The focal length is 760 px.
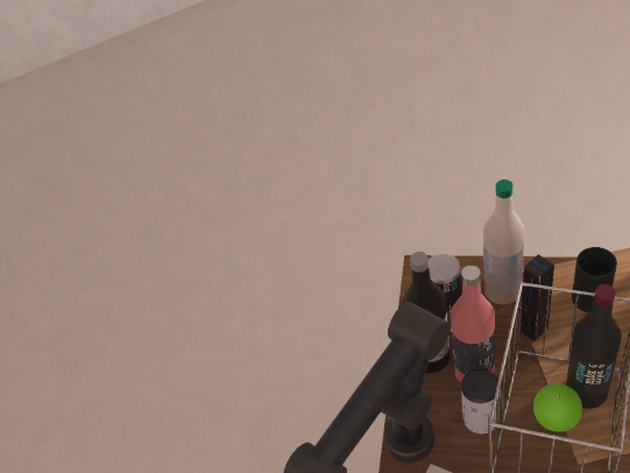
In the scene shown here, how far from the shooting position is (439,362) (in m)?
1.409

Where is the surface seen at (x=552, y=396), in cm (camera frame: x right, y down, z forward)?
(40.9, 27.5, 126.4)

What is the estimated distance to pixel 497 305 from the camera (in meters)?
1.502

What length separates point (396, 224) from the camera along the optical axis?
2.643 metres

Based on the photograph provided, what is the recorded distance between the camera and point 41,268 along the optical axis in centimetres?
281.6

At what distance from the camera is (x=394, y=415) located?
1214mm

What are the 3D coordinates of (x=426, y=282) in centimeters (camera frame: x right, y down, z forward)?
(18.8, 7.7, 126.1)

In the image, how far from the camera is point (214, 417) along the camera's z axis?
2265 mm

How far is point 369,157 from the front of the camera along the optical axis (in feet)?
9.483

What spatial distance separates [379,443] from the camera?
210.7 centimetres

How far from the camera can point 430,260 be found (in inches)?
57.92

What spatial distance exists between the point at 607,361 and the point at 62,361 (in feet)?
6.097

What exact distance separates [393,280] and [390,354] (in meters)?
1.343

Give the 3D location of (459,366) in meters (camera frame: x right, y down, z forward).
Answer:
(0.265, 0.238, 1.361)
